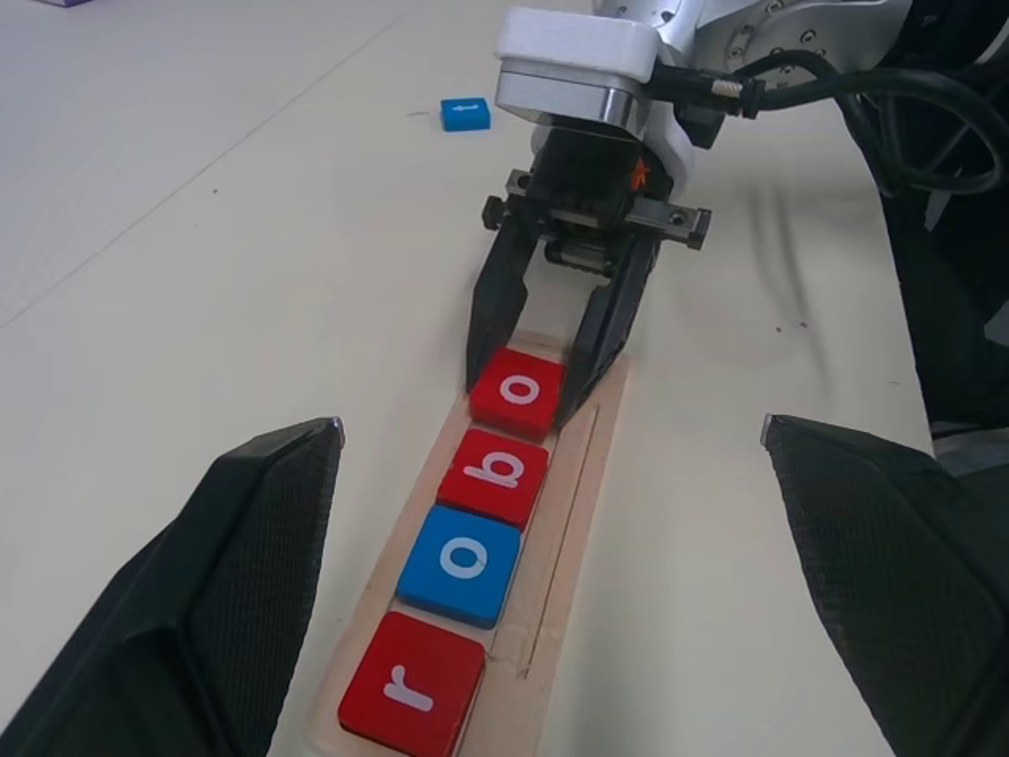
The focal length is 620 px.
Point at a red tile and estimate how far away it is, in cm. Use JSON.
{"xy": [412, 689], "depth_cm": 16.6}
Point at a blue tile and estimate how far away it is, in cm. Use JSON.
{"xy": [461, 563], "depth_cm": 19.1}
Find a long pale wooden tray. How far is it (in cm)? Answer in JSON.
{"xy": [502, 726], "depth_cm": 16.4}
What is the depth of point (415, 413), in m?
0.236
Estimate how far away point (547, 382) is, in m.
0.235
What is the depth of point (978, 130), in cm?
17.1
